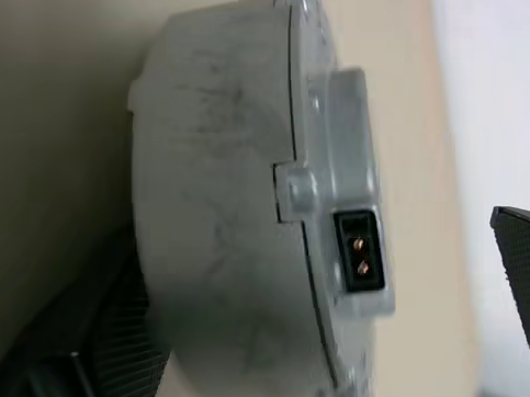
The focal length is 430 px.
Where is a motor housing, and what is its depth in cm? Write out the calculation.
Location: (221, 252)
Opposite edges: (135, 228), (379, 195)
Apparent size = √((379 - 135)² + (228 - 195)²) = 246 px
Actual size ≈ 3.9 cm
Depth = focal length × actual size / apparent size = 430 × 3.9 / 246 = 6.8 cm
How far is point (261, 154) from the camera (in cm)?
6.3
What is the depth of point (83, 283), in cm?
6.7
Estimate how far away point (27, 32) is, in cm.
7.3
